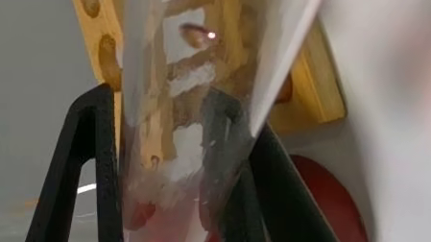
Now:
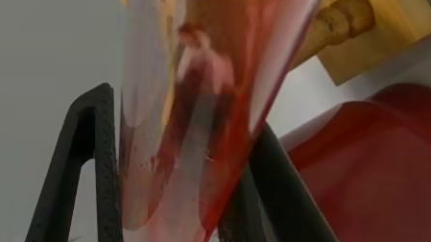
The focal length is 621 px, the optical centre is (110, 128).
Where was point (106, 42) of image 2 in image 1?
[29, 49]
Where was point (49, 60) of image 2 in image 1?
out of view
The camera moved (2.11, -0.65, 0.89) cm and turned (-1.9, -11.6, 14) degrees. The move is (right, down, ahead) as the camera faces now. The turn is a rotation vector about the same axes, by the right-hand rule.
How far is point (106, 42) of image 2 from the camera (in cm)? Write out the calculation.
Same point in image 1: (29, 49)
Lens distortion: small
With the camera's turn undone = (29, 49) rotated by (1.9, 11.6, -14) degrees = (135, 36)
Parallax in x = 135 - 106 = 29 px
Pixels from centre = 135 - 110 = 25 px
Depth = (focal length × move right - pixels from centre × move ahead) / parallax = (621 × 2.11 - 25 × 0.89) / 29 = (1310.31 - 22.25) / 29 = 1288.06 / 29 = 44.4 cm
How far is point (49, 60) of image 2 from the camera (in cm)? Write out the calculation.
Same point in image 1: out of view, so can't triangulate
Depth ≈ 43.1 cm
